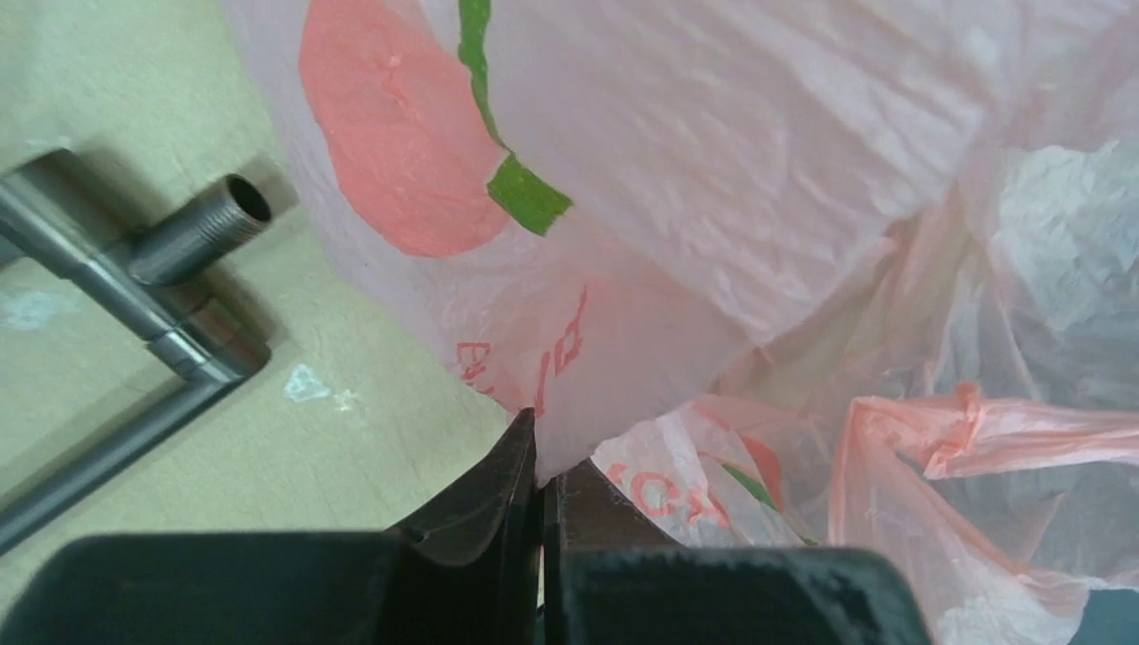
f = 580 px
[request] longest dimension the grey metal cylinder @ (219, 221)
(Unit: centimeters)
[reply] 4.6 cm
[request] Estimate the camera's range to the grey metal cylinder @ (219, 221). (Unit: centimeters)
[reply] 17.7 cm
